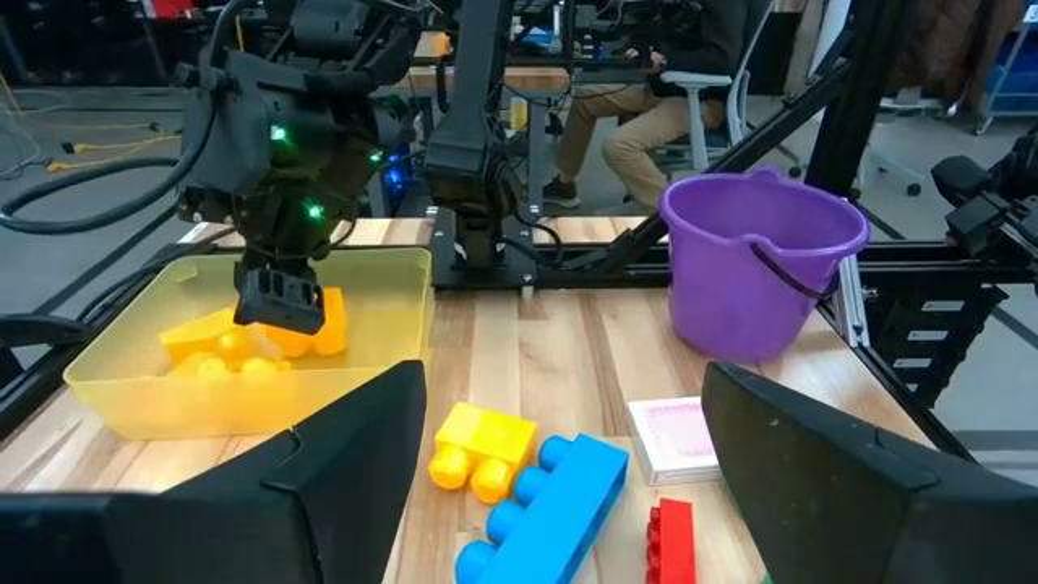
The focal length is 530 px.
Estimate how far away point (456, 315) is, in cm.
54.9
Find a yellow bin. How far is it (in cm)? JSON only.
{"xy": [153, 406], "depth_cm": 37.9}
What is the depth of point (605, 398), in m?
0.445
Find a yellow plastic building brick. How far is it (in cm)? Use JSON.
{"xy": [484, 438], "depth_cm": 36.7}
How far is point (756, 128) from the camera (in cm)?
50.3
